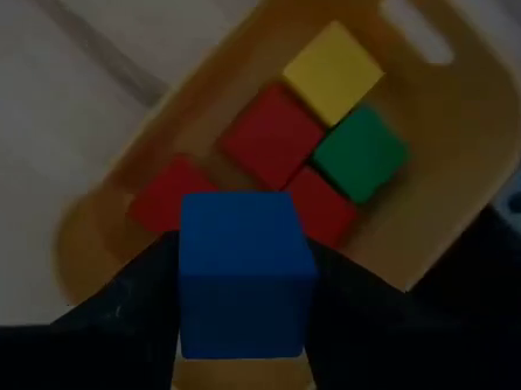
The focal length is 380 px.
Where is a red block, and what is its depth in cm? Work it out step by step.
Location: (271, 139)
Edge pixels: (245, 170), (300, 107)
Span in the image = √((300 − 245)² + (170 − 107)²) = 84 px
True span ≈ 3.3 cm
Depth = focal length × true span / span in the image = 380 × 3.3 / 84 = 14.9 cm
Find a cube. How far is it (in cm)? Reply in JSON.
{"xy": [248, 269], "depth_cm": 8.1}
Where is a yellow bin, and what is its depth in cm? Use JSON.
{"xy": [452, 105], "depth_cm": 14.4}
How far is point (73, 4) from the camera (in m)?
0.167
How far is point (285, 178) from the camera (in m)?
0.152
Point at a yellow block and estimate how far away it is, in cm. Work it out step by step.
Location: (333, 72)
Edge pixels: (305, 100), (361, 47)
Span in the image = √((361 − 305)² + (100 − 47)²) = 77 px
True span ≈ 2.9 cm
Depth = focal length × true span / span in the image = 380 × 2.9 / 77 = 14.3 cm
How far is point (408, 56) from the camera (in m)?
0.143
